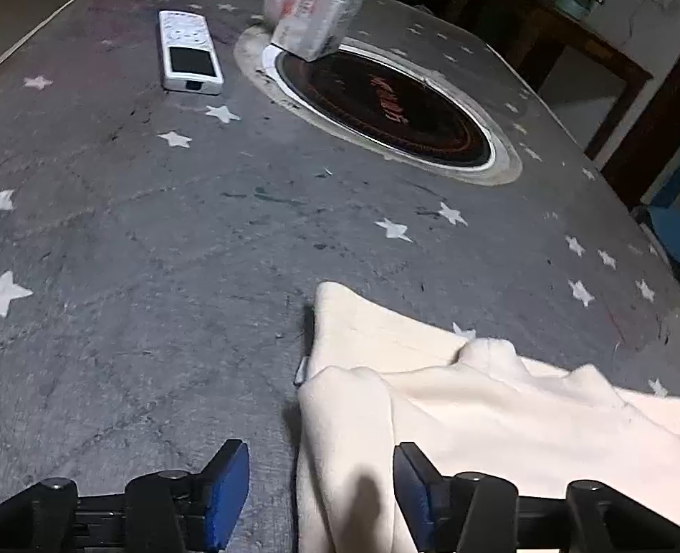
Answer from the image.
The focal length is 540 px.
farther item, the cream garment near column 498, row 437 vs the tissue pack near column 322, row 3	tissue pack
the white remote near column 190, row 53 z distance from camera (mm)	404
further back: the round black hotplate near column 383, row 110 or the grey star-patterned table near column 104, row 250	round black hotplate
proximity winner the spot at column 456, row 452 vs the spot at column 479, row 173	spot at column 456, row 452
the spot at column 44, row 133 distance from lens (mm)	285
the spot at column 404, row 463 camera depth (mm)	132
the tissue pack near column 322, row 3 → the cream garment near column 498, row 437 length (mm)	450
